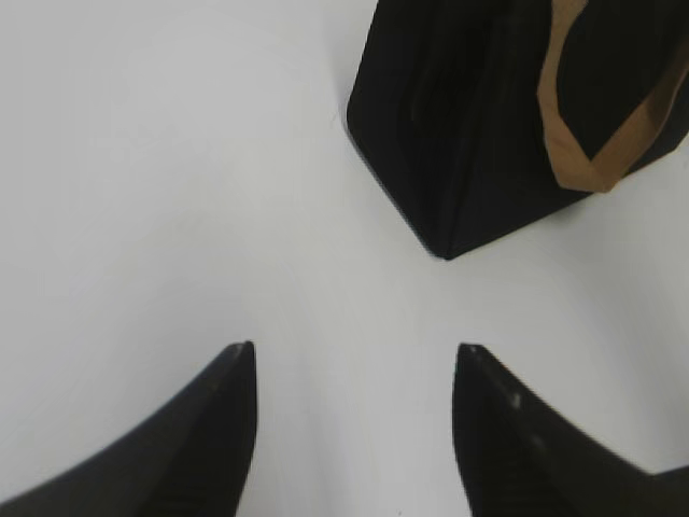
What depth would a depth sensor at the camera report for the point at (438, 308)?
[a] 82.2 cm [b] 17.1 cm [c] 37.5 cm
[c]
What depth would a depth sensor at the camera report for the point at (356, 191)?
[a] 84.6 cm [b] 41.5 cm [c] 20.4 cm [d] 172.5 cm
[b]
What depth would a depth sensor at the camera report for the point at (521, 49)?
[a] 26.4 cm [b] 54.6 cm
[a]
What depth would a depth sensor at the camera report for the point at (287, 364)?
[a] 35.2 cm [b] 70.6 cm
[a]
